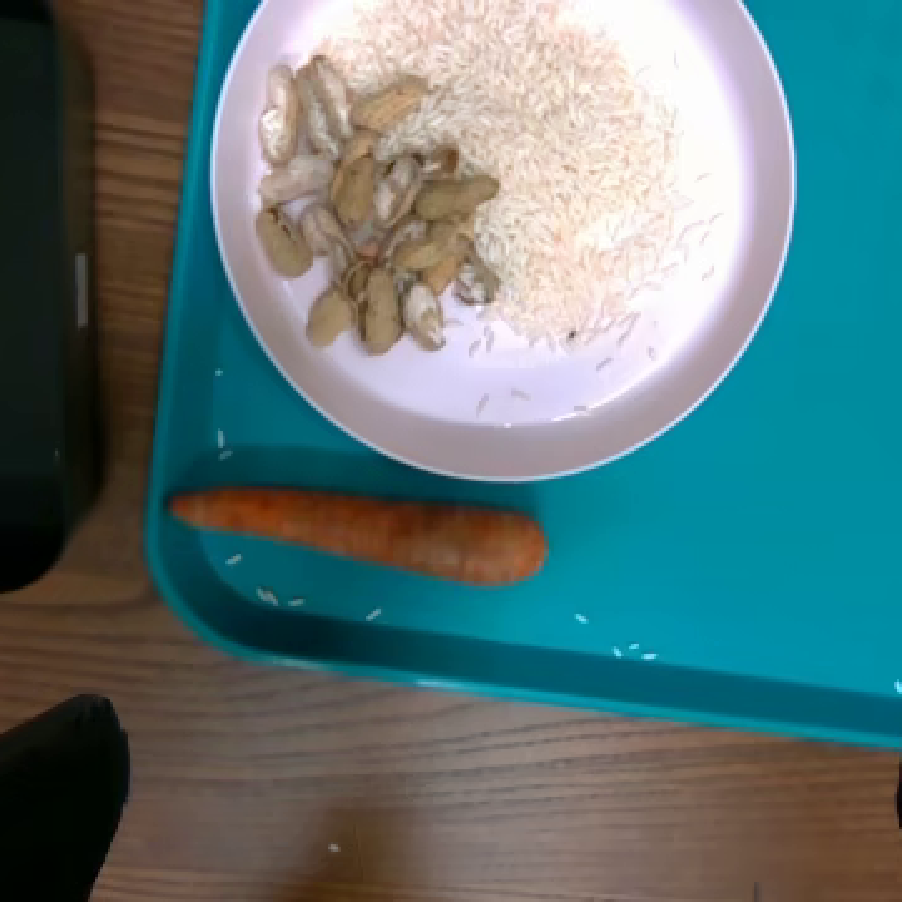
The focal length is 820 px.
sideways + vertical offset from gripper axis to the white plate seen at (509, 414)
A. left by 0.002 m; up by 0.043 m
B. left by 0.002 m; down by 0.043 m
B

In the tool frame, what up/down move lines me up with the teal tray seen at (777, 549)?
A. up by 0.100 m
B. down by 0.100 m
B

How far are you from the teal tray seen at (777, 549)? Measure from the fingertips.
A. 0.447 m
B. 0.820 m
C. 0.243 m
C

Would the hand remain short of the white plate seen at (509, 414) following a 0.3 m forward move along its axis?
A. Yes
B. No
B

